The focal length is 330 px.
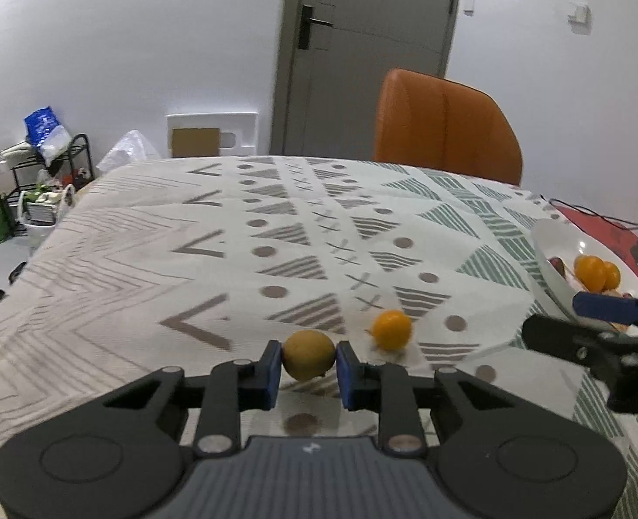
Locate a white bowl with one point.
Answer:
(550, 251)

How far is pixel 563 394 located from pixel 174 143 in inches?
66.67

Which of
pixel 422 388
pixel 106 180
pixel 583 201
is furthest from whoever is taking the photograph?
pixel 583 201

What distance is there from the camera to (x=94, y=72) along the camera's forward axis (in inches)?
45.09

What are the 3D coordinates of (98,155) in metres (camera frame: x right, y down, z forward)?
(-1.188, -0.580, 1.401)

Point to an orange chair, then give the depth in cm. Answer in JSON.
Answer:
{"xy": [445, 124], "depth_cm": 74.1}

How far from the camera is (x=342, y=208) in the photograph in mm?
323

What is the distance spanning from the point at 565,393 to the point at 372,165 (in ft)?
1.271

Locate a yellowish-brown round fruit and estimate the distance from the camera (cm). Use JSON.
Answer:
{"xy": [308, 354], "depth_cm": 14.2}

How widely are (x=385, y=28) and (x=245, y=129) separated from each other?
89.7 cm

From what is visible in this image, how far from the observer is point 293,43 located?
51.37 inches

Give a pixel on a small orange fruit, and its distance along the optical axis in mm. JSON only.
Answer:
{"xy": [392, 329], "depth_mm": 190}

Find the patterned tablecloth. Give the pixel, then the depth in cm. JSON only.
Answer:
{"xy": [183, 264], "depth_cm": 23.1}

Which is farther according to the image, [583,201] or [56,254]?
[583,201]

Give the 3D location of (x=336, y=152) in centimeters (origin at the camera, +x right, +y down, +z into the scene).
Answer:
(9.7, -57.8, 168.6)

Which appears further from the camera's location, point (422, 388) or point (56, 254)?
point (56, 254)

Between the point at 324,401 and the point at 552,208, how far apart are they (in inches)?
20.05

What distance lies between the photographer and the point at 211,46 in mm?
1245

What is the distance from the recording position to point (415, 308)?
22.8 cm

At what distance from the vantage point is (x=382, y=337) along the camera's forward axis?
0.191 m

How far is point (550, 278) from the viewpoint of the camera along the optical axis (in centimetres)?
24.7

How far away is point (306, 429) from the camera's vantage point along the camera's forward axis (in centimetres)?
14.9
